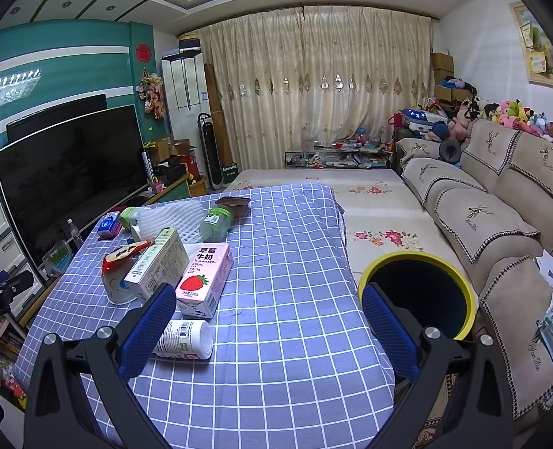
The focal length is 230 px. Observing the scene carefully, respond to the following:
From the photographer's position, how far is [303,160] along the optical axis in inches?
102.33

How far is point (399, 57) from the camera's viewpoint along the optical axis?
6.092ft

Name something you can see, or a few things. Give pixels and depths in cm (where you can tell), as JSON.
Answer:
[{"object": "white bottle", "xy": [185, 340], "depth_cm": 19.8}, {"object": "yellow-rimmed bin", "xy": [420, 294], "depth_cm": 40.2}, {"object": "clear jar", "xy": [216, 223]}]

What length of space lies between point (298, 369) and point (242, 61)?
10.088 feet

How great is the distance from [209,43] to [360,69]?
6.524 feet

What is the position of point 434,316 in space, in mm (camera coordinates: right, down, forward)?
(343, 199, 369)

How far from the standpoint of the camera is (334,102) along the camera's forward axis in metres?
2.43

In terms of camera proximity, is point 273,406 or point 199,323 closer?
point 273,406

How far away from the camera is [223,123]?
271.6 centimetres

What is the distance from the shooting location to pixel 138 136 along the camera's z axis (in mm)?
1727

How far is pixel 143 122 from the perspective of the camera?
197.2 cm

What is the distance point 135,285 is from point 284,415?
233mm

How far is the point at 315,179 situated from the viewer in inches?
85.60

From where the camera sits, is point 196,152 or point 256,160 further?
point 256,160

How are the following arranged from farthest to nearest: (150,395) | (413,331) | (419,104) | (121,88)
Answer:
(419,104), (121,88), (150,395), (413,331)

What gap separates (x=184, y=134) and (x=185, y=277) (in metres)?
2.52

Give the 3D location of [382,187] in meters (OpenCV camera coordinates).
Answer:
(0.960, -0.330, 1.851)

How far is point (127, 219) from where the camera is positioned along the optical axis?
0.47m
